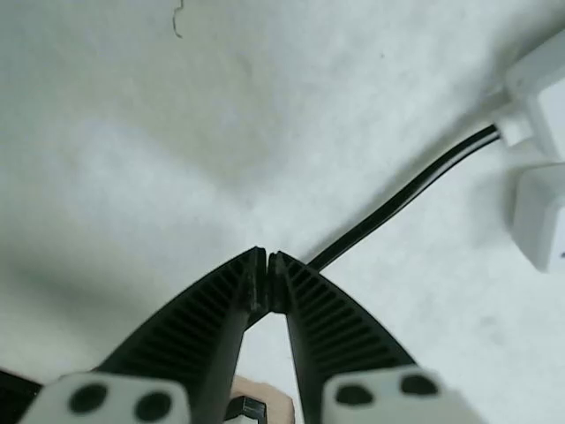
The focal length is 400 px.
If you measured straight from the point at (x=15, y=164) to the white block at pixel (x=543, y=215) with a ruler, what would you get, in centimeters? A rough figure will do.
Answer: roughly 18 centimetres
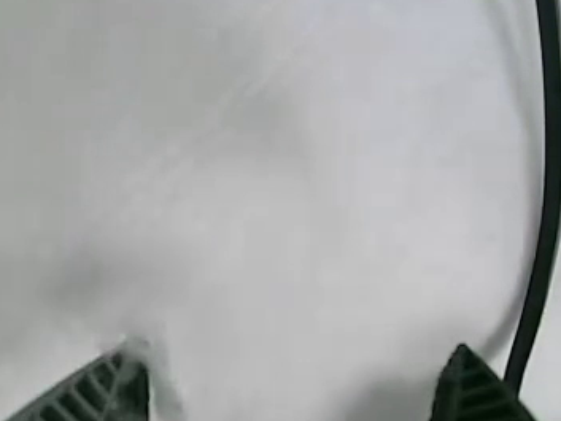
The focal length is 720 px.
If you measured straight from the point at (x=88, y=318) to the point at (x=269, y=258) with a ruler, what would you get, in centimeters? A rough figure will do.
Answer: roughly 4 centimetres
